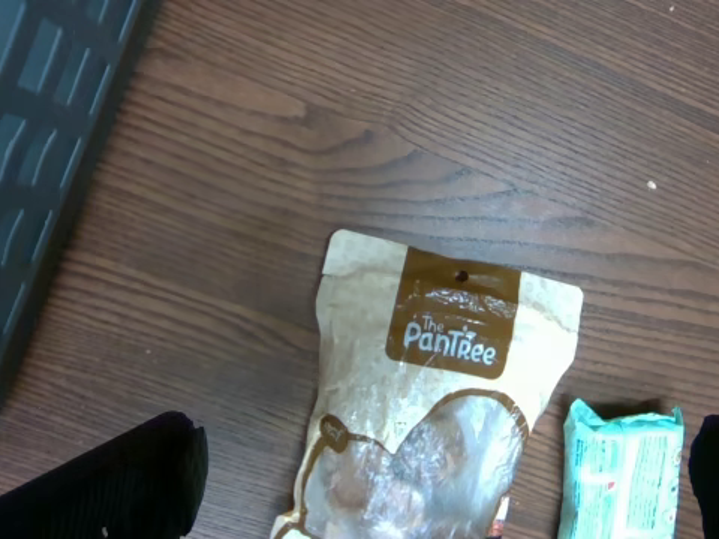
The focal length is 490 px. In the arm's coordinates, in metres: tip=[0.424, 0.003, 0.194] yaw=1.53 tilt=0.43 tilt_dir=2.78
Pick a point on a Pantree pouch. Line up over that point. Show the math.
Pantree pouch: at (450, 331)
Going straight down, the gripper lands at: (385, 316)
Error right in the picture ≈ 0.035 m
Error up in the picture ≈ -0.008 m
Picture right, in the arm's axes = (cos(yaw), sin(yaw)) = (cos(1.53), sin(1.53)) = (0.041, 0.999)
Picture up, in the arm's axes = (-sin(yaw), cos(yaw)) = (-0.999, 0.041)
Move = error right × picture right + error up × picture up = 0.035 × (0.041, 0.999) + (-0.008) × (-0.999, 0.041) = (0.009, 0.035) m
Goal = tip + move = (0.424, 0.003) + (0.009, 0.035) = (0.433, 0.038) m
Length of the move = √(0.009² + 0.035²) = 0.036 m
Already lined up (within 0.02 m)? 0.036 ≥ 0.02, so no
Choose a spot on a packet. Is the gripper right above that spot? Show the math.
Packet: at (622, 451)
Going straight down, the gripper lands at: (385, 316)
Error right in the picture ≈ 0.141 m
Error up in the picture ≈ -0.082 m
Picture right, in the arm's axes = (cos(yaw), sin(yaw)) = (cos(1.53), sin(1.53)) = (0.041, 0.999)
Picture up, in the arm's axes = (-sin(yaw), cos(yaw)) = (-0.999, 0.041)
Move = error right × picture right + error up × picture up = 0.141 × (0.041, 0.999) + (-0.082) × (-0.999, 0.041) = (0.088, 0.137) m
Goal = tip + move = (0.424, 0.003) + (0.088, 0.137) = (0.512, 0.140) m
Length of the move = √(0.088² + 0.137²) = 0.163 m
Lined up (within 0.02 m)? 0.163 ≥ 0.02, so no
